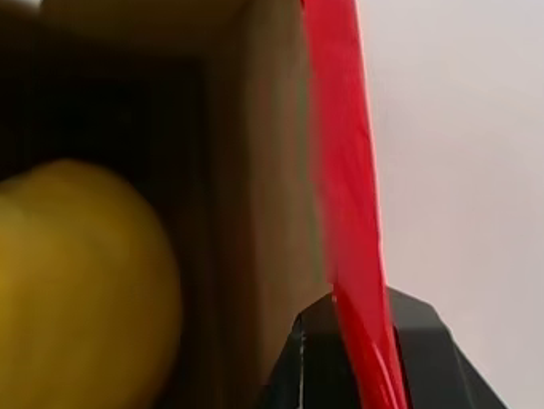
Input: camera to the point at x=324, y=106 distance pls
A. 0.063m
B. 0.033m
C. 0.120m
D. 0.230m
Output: A
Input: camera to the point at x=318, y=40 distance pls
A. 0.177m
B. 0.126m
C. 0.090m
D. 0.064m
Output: D
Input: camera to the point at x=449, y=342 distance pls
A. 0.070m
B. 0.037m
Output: A
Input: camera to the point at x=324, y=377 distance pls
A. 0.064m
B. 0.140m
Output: A
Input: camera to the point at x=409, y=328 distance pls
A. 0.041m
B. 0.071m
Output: B
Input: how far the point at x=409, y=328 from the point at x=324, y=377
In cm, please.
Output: 1.3cm
